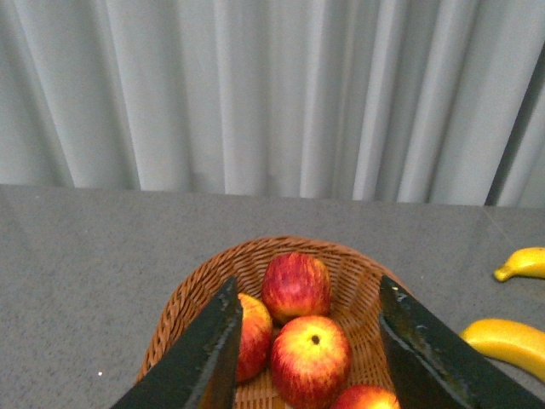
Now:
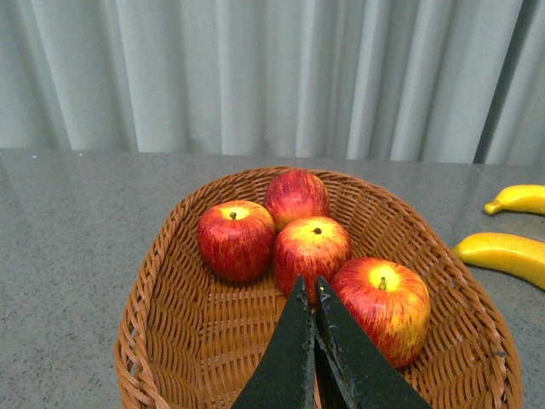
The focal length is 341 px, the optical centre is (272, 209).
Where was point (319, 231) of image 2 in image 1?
[317, 340]
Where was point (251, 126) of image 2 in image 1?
[255, 166]
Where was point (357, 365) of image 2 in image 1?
on the gripper
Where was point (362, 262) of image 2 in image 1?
[360, 398]
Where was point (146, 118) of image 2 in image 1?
[148, 158]
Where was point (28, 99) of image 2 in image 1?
[30, 136]
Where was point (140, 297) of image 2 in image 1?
out of view
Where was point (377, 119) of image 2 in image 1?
[385, 160]
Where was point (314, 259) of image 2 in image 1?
[311, 378]
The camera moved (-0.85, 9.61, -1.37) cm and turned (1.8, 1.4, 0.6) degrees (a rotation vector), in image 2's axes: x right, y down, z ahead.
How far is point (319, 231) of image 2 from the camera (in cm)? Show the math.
In image 1: (317, 340)
Lens distortion: small
Without the rotation = (317, 340) rotated by (-1.8, -1.4, -0.6) degrees = (311, 352)
Shift in y = 352 - 231 = 121 px
Pixels from centre = 352 - 209 = 143 px
Depth = (focal length · move down - pixels from centre · move ahead) / shift = (341 · 9.61 - 143 · (-1.37)) / 121 = (3277.01 - (-195.91)) / 121 = 3472.92 / 121 = 28.7 cm
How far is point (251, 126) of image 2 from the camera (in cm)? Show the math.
In image 1: (255, 166)
Lens distortion: small
Without the rotation = (255, 166) rotated by (-1.8, -1.4, -0.6) degrees = (246, 177)
Shift in y = 177 - 126 = 51 px
Pixels from centre = 177 - 209 = -32 px
Depth = (focal length · move down - pixels from centre · move ahead) / shift = (341 · 9.61 - (-32) · (-1.37)) / 51 = (3277.01 - 43.84) / 51 = 3233.17 / 51 = 63.4 cm
